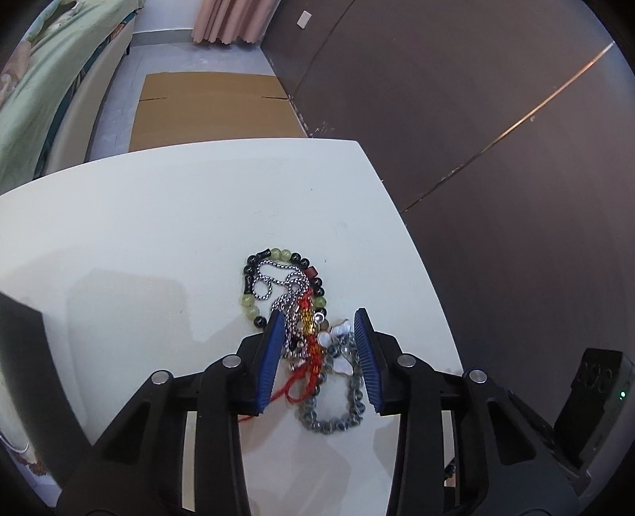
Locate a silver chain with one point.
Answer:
(278, 281)

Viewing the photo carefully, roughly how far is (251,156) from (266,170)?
2.0 cm

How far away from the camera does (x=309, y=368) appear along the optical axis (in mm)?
138

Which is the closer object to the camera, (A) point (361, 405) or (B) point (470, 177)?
(A) point (361, 405)

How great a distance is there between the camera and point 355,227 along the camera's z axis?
21.2 cm

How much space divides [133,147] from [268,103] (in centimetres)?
60.5

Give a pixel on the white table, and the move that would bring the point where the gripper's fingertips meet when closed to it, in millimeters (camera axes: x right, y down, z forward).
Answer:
(158,238), offset (-104, -45, 4)

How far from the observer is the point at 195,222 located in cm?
15.1

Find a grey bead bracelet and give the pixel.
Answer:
(337, 420)

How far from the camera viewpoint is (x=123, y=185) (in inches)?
5.19

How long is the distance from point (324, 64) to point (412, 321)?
3.205 ft

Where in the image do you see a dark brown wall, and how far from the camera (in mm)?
(476,118), 402 mm

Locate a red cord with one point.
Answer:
[307, 318]

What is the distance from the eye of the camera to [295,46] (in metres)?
0.86

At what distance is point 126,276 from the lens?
116 millimetres

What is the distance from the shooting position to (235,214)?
6.58 inches

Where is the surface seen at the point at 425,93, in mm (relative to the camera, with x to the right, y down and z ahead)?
(280, -416, 487)

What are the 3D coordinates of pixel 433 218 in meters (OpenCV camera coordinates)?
(0.297, -0.091, 0.573)

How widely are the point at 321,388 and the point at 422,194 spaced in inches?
22.51

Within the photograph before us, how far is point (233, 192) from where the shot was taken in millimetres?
173

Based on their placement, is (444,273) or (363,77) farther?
(363,77)

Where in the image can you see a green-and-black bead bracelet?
(254, 293)

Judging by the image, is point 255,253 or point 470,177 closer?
point 255,253
